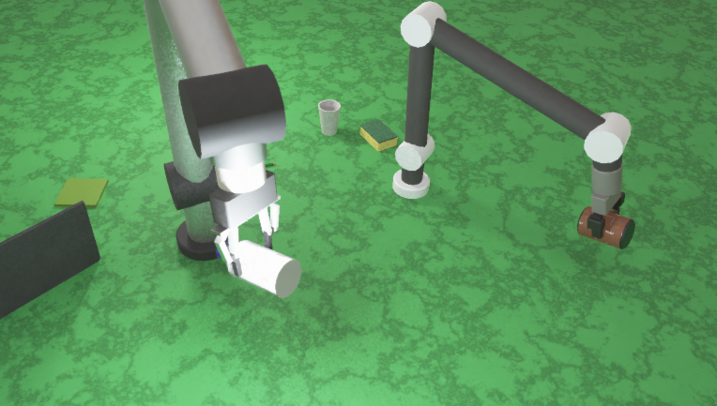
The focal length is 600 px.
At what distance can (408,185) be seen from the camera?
1.63 m

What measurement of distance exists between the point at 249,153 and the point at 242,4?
1.92m

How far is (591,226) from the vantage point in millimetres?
1366

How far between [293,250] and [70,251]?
498 mm

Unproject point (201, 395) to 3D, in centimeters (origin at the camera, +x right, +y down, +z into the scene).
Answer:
(-30.6, 37.4, 117.3)

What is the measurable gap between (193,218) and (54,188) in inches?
19.58

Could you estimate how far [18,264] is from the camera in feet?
4.08

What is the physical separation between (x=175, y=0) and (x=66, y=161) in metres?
1.05

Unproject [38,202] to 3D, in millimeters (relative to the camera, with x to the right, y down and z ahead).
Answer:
(-834, -2, 1573)

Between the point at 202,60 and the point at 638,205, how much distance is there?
1.31 m

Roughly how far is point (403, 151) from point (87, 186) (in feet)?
2.78

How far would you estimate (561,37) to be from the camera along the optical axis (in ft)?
7.95

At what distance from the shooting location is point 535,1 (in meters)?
2.69

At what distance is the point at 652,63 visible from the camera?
228.7 cm

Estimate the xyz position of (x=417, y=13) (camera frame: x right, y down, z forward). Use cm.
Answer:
(12.8, -41.5, 131.6)

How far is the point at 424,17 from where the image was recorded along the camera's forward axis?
1.31 metres

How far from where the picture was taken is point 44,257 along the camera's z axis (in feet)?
4.22

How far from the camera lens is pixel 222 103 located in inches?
30.43
